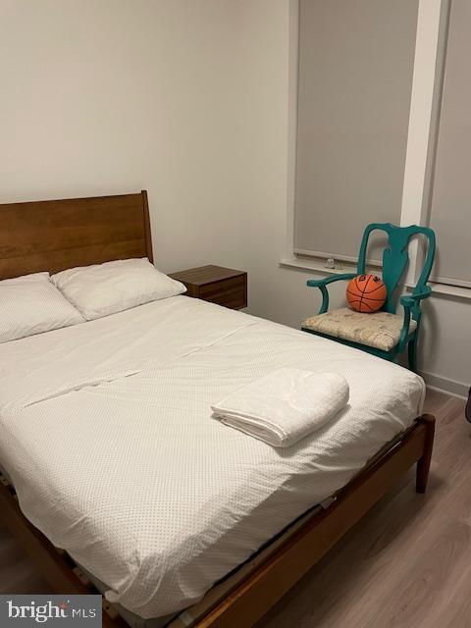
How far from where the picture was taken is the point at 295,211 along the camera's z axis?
3506 mm

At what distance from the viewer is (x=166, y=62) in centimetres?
306

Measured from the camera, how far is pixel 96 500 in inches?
48.2

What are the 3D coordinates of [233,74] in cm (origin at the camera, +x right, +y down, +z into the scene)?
(-2, -174, 345)

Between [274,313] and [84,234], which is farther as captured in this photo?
[274,313]

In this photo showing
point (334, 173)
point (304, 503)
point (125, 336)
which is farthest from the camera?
point (334, 173)

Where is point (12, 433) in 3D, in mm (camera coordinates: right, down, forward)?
(-726, 388, 1549)

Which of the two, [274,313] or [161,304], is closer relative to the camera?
[161,304]

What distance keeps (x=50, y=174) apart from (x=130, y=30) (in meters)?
1.01

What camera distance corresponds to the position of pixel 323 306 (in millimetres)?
3059

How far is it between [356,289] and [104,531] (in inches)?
83.6

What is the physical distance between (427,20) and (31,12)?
80.9 inches

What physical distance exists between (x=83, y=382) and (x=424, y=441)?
1.40 meters

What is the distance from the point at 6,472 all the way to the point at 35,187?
1.66 m

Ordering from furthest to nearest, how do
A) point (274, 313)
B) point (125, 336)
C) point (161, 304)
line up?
point (274, 313)
point (161, 304)
point (125, 336)

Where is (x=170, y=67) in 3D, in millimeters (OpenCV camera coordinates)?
(-423, -1601, 3090)

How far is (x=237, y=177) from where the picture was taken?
3703 millimetres

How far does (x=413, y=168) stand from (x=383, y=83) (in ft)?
1.77

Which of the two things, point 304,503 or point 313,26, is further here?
point 313,26

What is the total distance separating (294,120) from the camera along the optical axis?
3.31 m

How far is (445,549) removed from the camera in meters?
1.80

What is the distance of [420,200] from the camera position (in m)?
2.75

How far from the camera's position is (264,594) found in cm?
133
